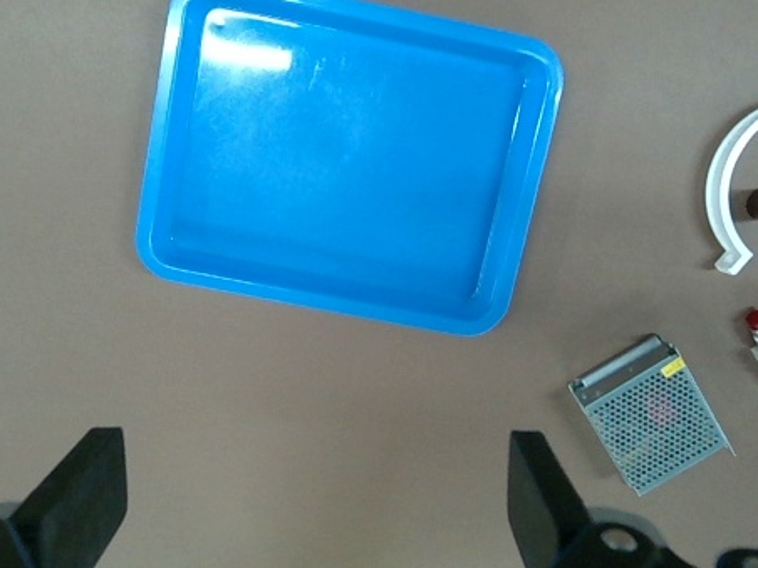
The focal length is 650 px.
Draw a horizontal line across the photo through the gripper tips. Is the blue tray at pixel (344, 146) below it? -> No.
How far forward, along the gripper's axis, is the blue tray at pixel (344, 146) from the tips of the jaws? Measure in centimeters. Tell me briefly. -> Roughly 42.2 cm.
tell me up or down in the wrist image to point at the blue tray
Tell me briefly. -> Up from the camera's view.
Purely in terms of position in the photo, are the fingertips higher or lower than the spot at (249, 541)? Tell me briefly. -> The fingertips are higher in the photo.
